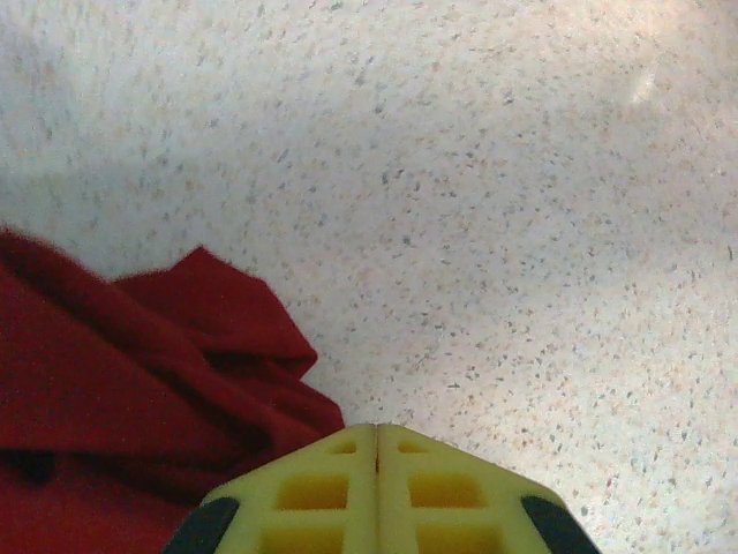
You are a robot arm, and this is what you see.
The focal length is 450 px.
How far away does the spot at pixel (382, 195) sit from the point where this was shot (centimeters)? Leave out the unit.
21.1
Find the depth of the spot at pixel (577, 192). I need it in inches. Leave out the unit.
9.3
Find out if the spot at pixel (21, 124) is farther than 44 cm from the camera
nope
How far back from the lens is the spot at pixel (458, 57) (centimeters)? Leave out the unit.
23.9
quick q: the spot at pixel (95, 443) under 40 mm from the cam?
nope
